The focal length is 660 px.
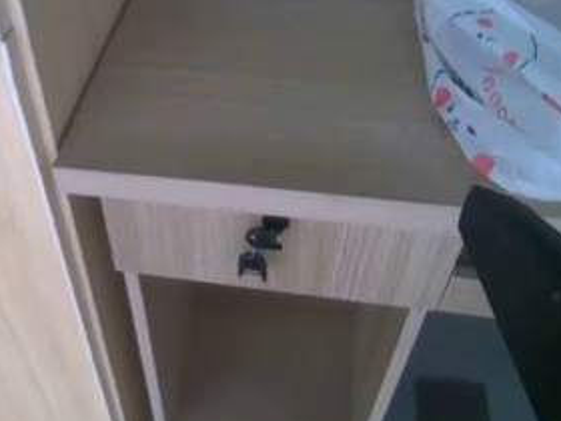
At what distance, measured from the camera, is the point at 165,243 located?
1.857ft

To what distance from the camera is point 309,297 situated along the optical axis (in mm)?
1096

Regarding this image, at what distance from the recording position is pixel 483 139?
1.661 feet

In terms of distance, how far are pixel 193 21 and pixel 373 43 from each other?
0.168 metres

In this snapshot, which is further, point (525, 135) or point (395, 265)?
point (395, 265)

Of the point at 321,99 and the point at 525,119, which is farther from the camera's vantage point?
the point at 321,99

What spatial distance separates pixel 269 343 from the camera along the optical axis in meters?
1.040

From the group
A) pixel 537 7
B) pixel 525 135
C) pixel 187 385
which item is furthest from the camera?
pixel 187 385

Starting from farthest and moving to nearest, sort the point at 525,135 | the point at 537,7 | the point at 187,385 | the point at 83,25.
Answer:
the point at 187,385 → the point at 537,7 → the point at 83,25 → the point at 525,135

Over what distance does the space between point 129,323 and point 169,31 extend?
1.141 ft

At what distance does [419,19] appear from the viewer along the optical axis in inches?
22.90

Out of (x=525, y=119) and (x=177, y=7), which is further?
(x=177, y=7)

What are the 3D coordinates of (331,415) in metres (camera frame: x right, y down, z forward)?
(0.072, 0.302, 0.977)

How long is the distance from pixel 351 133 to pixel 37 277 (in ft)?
1.029

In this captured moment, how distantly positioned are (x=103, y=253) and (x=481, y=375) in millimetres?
779

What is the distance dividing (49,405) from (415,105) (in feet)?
1.844

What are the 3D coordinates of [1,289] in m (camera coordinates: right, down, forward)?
(-0.276, 0.079, 0.614)

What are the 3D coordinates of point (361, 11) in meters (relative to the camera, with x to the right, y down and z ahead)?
(0.074, -0.188, 0.659)

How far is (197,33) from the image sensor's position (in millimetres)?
621

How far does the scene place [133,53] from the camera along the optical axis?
59.5cm

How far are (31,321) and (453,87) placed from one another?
45.4cm

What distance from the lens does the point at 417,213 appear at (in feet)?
1.653

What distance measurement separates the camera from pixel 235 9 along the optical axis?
2.140 ft
